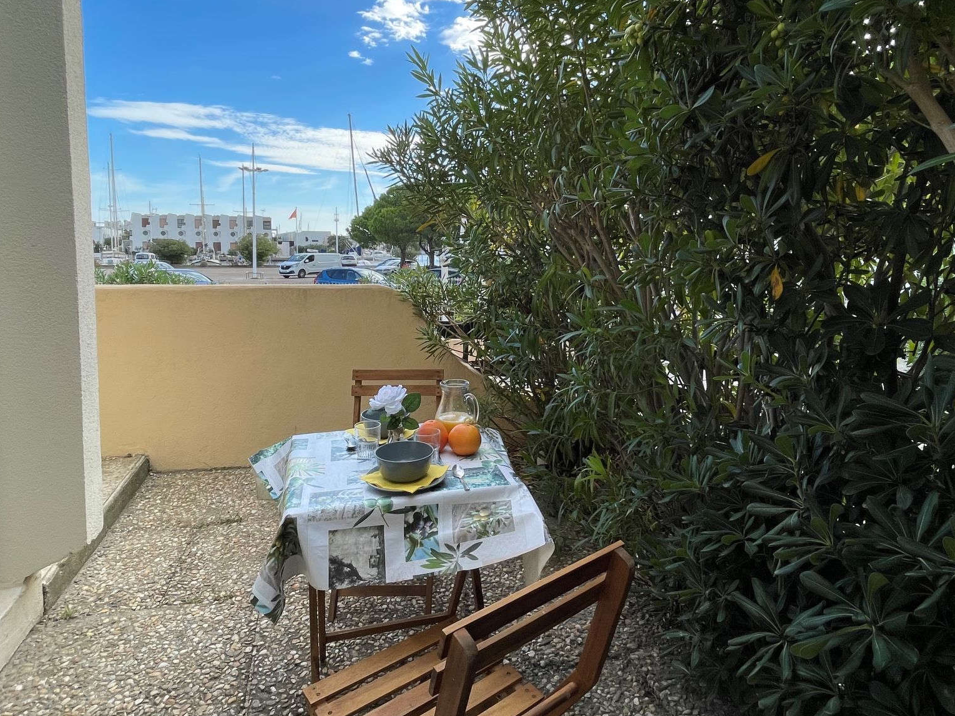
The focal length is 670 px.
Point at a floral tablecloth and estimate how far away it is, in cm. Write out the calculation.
Position in the image: (389, 524)
Opposite edges: (279, 524), (542, 519)
Span in the image = √((542 − 279)² + (524 − 519)²) = 263 px
True span ≈ 62.2 cm
Distance = focal length × true span / span in the image = 670 × 62.2 / 263 = 158.5 cm
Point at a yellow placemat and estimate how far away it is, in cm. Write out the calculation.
Position in the image: (404, 485)
Opposite edges: (359, 477), (446, 471)
Span in the image = √((446 − 359)² + (477 − 471)²) = 87 px
True span ≈ 21.6 cm
Distance = focal length × true span / span in the image = 670 × 21.6 / 87 = 166.3 cm
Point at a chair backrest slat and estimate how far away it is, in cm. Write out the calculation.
Position in the image: (535, 595)
Opposite edges: (445, 635), (623, 549)
Span in the image = √((623 − 445)² + (635 − 549)²) = 198 px
True span ≈ 34.1 cm
Distance = focal length × true span / span in the image = 670 × 34.1 / 198 = 115.4 cm
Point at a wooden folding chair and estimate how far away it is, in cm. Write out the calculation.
Position in the image: (359, 394)
Opposite edges: (392, 369), (401, 594)
Span in the image = √((401 − 392)² + (594 − 369)²) = 225 px
True span ≈ 80.9 cm
Distance = focal length × true span / span in the image = 670 × 80.9 / 225 = 240.9 cm
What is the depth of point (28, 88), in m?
1.93
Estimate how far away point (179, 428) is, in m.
3.21
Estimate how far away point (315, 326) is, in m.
3.31
